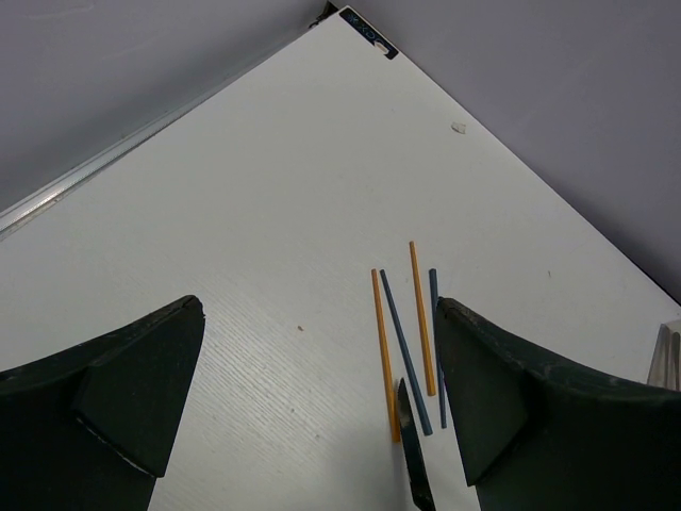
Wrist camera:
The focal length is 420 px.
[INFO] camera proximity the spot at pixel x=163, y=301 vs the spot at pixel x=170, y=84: spot at pixel x=163, y=301
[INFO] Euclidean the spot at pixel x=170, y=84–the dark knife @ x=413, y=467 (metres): 0.495
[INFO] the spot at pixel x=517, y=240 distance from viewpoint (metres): 0.615
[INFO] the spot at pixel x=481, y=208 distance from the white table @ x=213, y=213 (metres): 0.385
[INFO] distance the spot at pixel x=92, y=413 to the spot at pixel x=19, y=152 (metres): 0.391
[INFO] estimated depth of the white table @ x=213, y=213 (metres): 0.439
